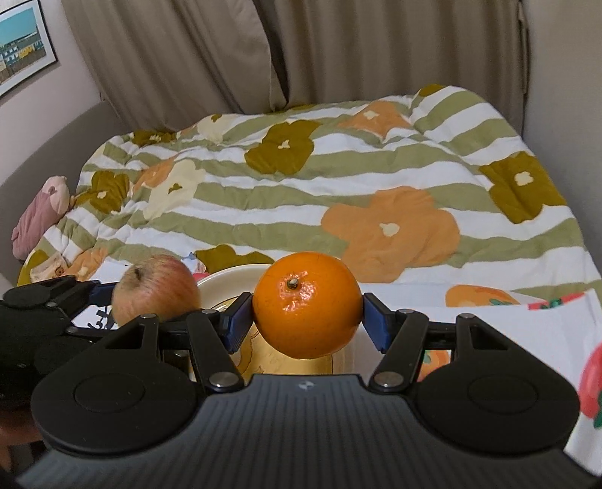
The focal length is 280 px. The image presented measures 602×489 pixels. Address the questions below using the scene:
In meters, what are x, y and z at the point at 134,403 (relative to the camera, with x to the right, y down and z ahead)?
(-0.035, 0.035, 0.042)

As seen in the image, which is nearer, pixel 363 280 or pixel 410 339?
pixel 410 339

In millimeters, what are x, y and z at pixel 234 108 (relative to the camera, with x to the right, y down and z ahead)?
(-328, -582, 1209)

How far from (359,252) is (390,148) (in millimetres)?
323

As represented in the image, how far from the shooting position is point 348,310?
12.0cm

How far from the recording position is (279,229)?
2.052ft

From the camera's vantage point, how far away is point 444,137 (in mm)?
745

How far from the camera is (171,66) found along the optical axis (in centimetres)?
108.6

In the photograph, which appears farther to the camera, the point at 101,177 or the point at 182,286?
the point at 101,177

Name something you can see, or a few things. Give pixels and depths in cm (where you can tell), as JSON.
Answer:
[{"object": "striped floral quilt", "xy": [338, 187], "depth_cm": 67.2}, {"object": "pink soft toy", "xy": [38, 214]}, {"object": "apple", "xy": [156, 291], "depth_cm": 16.4}]

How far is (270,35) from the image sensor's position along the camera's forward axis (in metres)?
0.897

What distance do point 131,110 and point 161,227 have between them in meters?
1.073

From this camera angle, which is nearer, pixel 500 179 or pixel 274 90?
pixel 500 179

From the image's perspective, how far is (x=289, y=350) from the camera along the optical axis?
12.0 cm

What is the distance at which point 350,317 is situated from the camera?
12.1cm

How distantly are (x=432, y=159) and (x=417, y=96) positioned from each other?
43.3 centimetres

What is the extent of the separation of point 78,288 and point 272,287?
16.1 centimetres

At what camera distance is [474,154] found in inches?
26.21
